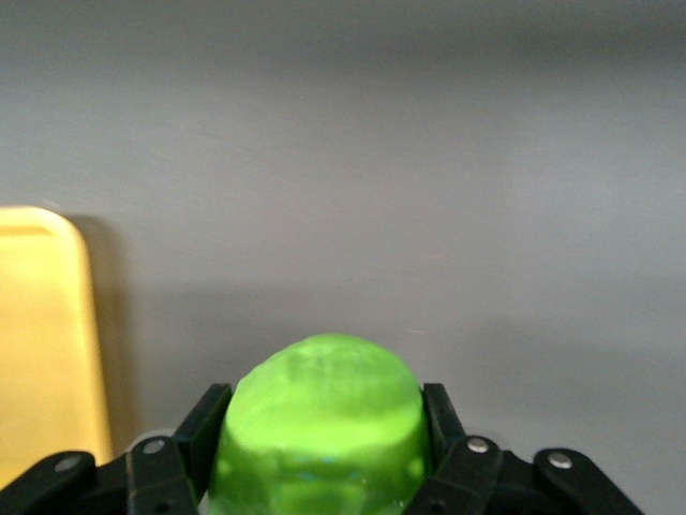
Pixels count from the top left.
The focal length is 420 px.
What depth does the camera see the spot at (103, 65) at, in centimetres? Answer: 33.0 centimetres.
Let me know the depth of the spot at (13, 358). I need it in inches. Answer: Estimated at 14.5 inches.
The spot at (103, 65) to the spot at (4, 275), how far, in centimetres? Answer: Roughly 20.3 centimetres.
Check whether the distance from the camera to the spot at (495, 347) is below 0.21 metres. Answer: no
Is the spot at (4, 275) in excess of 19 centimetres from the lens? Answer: yes
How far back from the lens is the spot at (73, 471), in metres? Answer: 0.099 metres from the camera.
